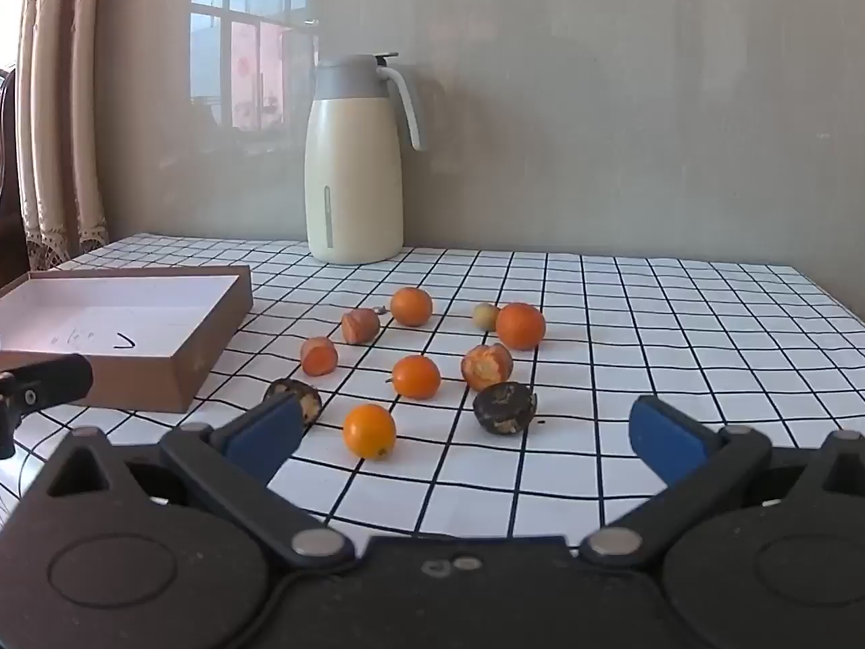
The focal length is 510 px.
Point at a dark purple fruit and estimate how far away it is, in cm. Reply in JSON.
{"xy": [505, 406], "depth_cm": 31.2}
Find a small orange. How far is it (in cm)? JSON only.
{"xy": [369, 431], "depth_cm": 28.4}
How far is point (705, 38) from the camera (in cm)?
58.9
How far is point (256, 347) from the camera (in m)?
0.428
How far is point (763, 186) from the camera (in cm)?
63.3
